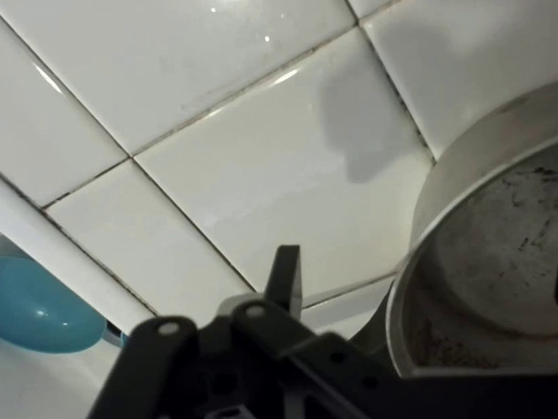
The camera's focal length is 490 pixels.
What's the camera depth reading for pixel x=280, y=302? No need to be exact.
Roughly 5 inches.
Which object, pixel x=213, y=200 or pixel x=305, y=124, has more distance to the camera?
Pixel x=213, y=200, I'd say.
How far is pixel x=492, y=96 from me, looking through this camera? No need to be exact.
Pixel x=492, y=96 sits about 7 inches away.
What distance separates pixel x=410, y=118 from pixel x=239, y=189? No need to be exact.
Around 3 inches.
What is the depth value of pixel x=239, y=189? No need to be exact.
Roughly 9 inches.
